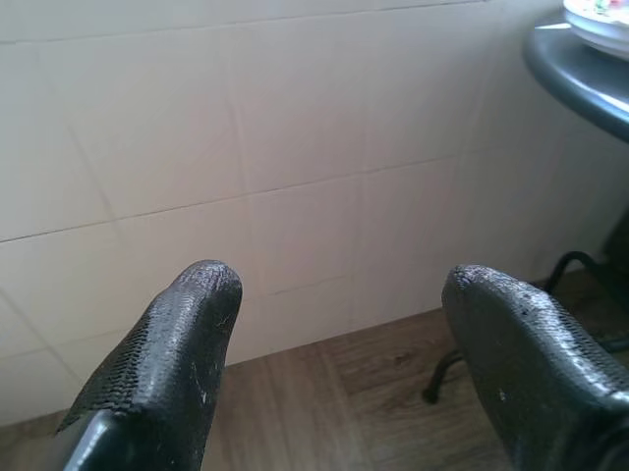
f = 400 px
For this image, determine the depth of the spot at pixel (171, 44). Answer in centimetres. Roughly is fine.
45 centimetres
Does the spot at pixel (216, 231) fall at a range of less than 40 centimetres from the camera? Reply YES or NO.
NO
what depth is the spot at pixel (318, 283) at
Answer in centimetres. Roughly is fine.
82 centimetres
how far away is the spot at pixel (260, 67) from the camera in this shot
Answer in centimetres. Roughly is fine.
49 centimetres
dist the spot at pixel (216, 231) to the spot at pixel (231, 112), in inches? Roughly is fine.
8 inches
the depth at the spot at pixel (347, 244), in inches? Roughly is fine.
30 inches
